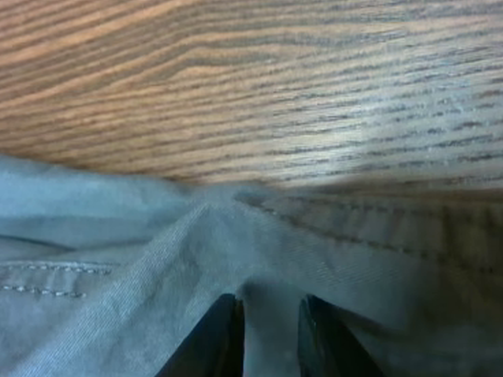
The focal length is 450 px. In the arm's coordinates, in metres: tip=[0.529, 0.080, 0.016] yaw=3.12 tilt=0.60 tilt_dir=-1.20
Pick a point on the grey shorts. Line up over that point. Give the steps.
Grey shorts: at (410, 253)
Where the gripper would land: (290, 300)
Error right in the picture ≈ 0.031 m
Error up in the picture ≈ 0.013 m
Picture right, in the arm's axes = (cos(yaw), sin(yaw)) = (cos(3.12), sin(3.12)) = (-1.000, 0.022)
Picture up, in the arm's axes = (-sin(yaw), cos(yaw)) = (-0.022, -1.000)
Move = error right × picture right + error up × picture up = 0.031 × (-1.000, 0.022) + 0.013 × (-0.022, -1.000) = (-0.031, -0.012) m
Target = tip + move = (0.529, 0.080) + (-0.031, -0.012) = (0.498, 0.068) m
Distance to move = √((-0.031)² + (-0.012)²) = 0.033 m
Lined up before moving (within 0.02 m)? 0.033 ≥ 0.02, so no
